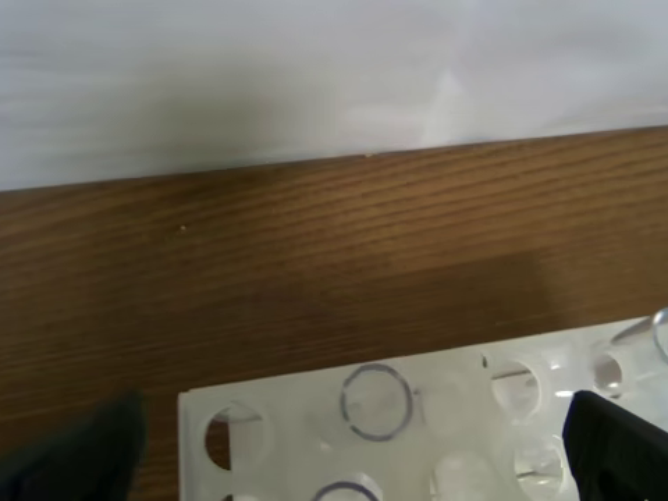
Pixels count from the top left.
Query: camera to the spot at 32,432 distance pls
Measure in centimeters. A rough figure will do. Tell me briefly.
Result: The camera depth at the spot at 32,432 is 21 cm.
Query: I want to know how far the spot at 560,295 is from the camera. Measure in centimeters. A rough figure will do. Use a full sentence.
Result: The picture puts the spot at 560,295 at a depth of 25 cm.
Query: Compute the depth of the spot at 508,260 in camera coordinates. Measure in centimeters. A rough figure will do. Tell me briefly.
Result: The depth of the spot at 508,260 is 25 cm.
